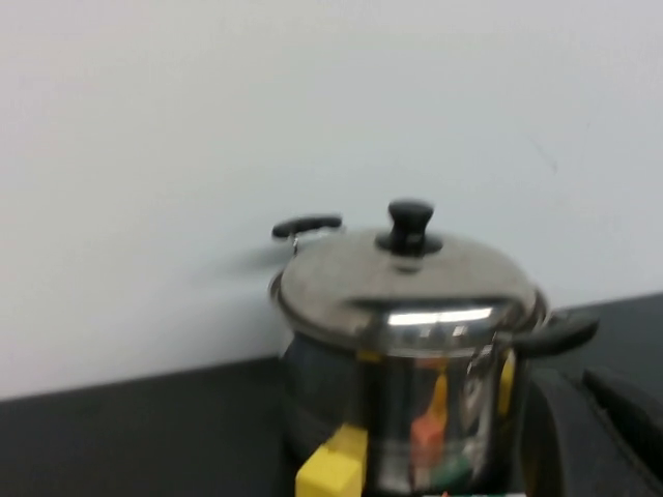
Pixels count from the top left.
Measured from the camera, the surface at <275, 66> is 593 millimeters away.
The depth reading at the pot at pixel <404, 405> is 468 millimeters.
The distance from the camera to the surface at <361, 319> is 449 millimeters.
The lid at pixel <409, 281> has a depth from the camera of 469 millimeters.
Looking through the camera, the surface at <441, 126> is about 685 millimeters away.
